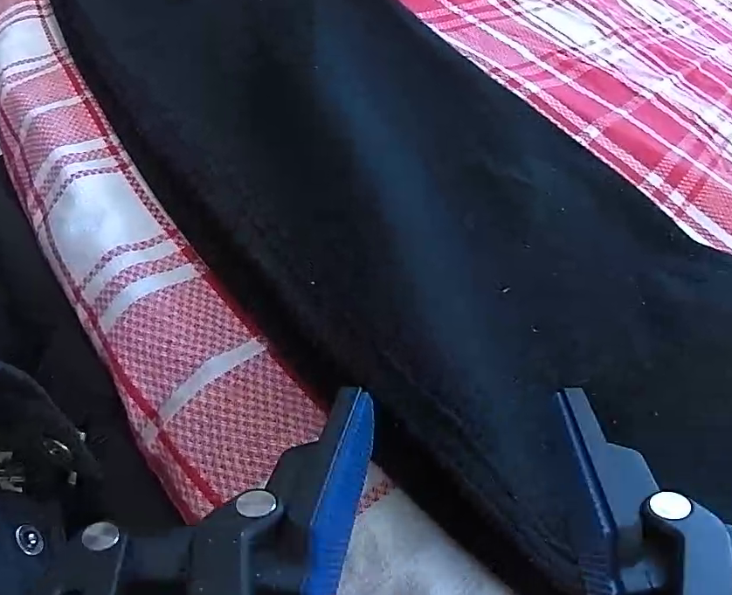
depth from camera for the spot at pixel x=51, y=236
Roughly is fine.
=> 7 inches
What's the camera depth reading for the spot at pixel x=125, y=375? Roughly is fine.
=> 6 inches
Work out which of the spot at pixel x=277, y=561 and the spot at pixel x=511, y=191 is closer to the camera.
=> the spot at pixel x=277, y=561
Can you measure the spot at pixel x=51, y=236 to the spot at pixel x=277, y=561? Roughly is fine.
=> 7 inches
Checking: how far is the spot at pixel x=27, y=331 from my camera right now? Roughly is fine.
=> 7 inches
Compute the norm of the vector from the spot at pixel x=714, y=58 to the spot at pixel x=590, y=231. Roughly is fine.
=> 13 inches
